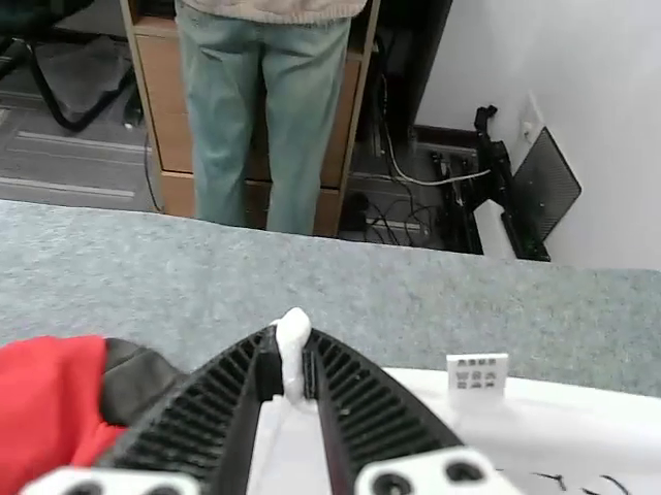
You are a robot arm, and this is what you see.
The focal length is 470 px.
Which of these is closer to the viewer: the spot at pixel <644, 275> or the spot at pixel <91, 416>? spot at pixel <91, 416>
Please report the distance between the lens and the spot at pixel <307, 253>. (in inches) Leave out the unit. 19.8
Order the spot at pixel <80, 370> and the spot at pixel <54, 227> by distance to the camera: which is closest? spot at pixel <80, 370>
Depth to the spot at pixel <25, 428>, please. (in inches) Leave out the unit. 11.7
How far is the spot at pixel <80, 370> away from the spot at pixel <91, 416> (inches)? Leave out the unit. 1.3
